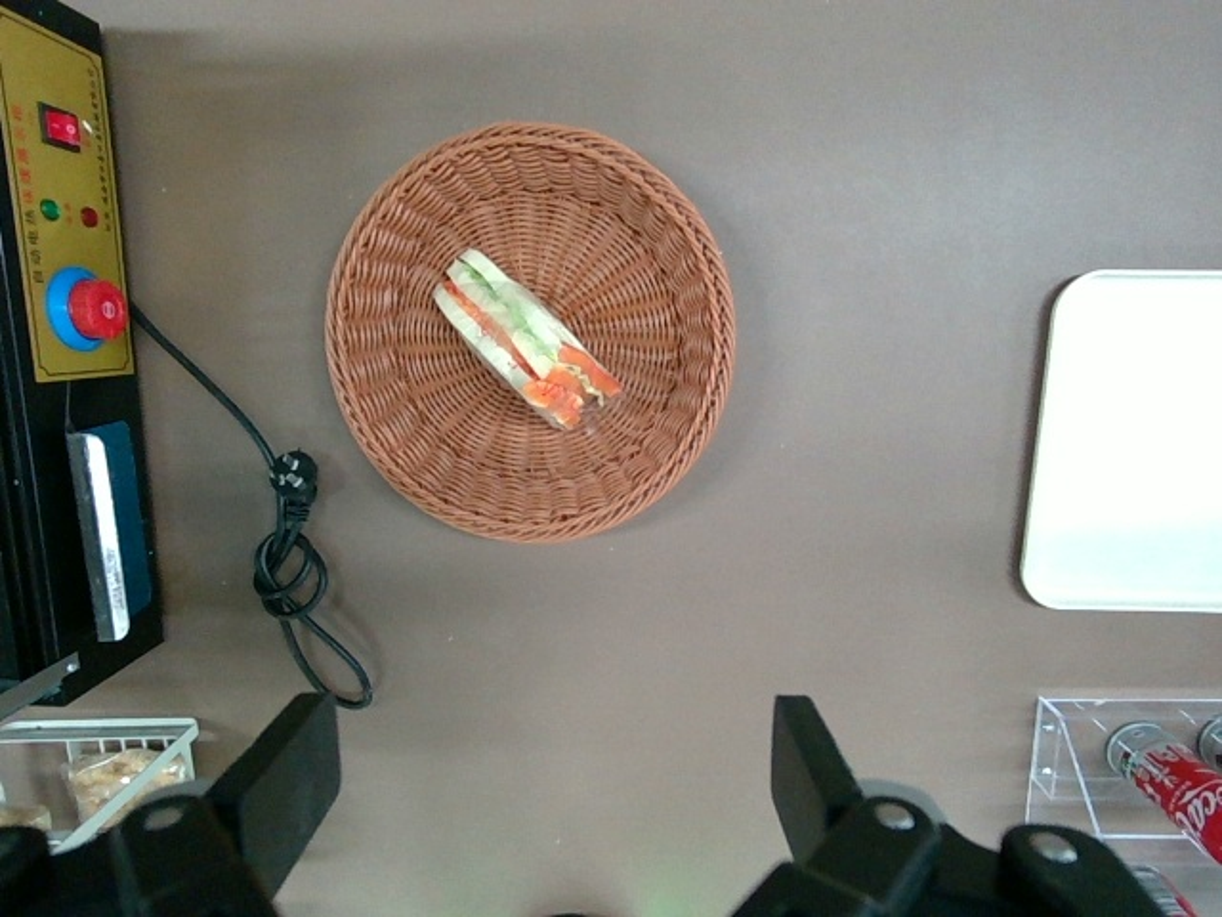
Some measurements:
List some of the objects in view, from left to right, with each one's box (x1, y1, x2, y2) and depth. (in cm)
1. black machine: [0, 0, 162, 716]; 52.2 cm
2. white wire basket: [0, 718, 199, 854]; 65.7 cm
3. plastic-wrapped bread: [65, 747, 187, 829]; 63.4 cm
4. black power cord: [130, 304, 374, 709]; 60.7 cm
5. round wicker basket: [327, 122, 735, 543]; 54.4 cm
6. plastic-wrapped bread: [433, 248, 622, 430]; 48.6 cm
7. white tray: [1022, 271, 1222, 611]; 57.8 cm
8. clear plastic bin: [1025, 697, 1222, 917]; 62.6 cm
9. red soda can: [1106, 722, 1222, 862]; 58.7 cm

